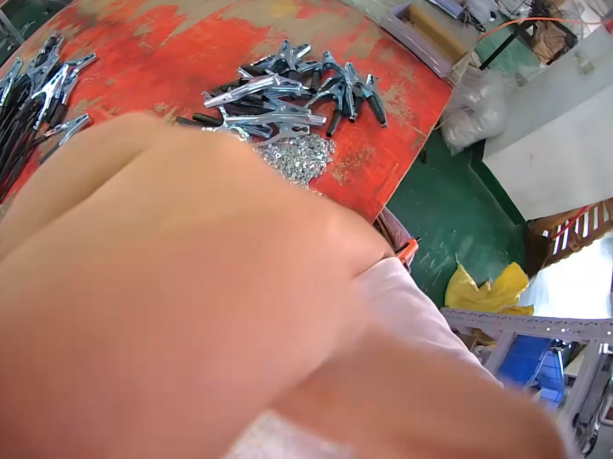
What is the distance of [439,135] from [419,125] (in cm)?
116.2

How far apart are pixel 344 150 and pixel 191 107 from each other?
0.307 meters

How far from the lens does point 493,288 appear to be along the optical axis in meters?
1.202

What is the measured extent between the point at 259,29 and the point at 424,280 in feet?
4.401

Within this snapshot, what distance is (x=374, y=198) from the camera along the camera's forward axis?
0.524 meters

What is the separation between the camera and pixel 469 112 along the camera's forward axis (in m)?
1.336

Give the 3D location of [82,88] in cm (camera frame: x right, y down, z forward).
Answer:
(-48.5, -33.0, 40.1)

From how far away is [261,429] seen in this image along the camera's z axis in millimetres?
175

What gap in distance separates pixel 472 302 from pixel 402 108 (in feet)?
3.580

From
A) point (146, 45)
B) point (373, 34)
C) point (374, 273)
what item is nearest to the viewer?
point (374, 273)

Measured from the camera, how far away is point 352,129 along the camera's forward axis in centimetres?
53.0

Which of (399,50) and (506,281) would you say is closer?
(399,50)

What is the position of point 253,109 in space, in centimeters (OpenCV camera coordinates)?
(-8.3, -20.3, 42.4)

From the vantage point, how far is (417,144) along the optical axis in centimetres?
57.1

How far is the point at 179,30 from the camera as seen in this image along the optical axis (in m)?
0.481

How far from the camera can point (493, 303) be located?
114.2 centimetres

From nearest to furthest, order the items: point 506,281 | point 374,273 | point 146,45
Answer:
1. point 374,273
2. point 146,45
3. point 506,281

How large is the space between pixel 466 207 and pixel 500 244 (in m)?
0.386

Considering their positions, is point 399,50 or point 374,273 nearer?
point 374,273

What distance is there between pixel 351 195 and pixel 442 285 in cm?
117.8

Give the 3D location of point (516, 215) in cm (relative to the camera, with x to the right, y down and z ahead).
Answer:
(151.1, -10.1, 152.1)

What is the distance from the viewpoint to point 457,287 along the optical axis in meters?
1.326

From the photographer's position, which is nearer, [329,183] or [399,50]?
[329,183]
